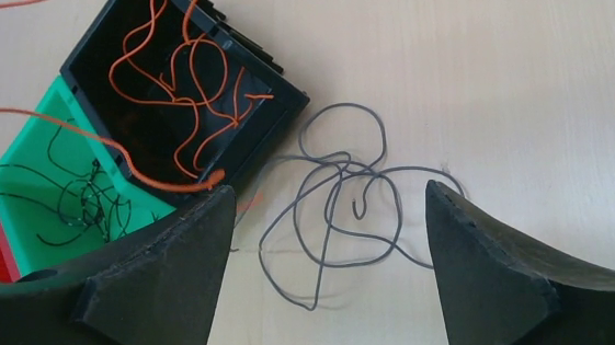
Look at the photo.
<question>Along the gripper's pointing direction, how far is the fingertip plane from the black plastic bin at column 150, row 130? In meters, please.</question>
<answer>0.167</answer>
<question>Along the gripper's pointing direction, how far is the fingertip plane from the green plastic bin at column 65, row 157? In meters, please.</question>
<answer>0.162</answer>
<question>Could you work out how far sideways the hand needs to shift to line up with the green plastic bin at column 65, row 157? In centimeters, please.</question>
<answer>25.2 left</answer>
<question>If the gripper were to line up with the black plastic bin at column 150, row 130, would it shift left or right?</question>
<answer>left</answer>
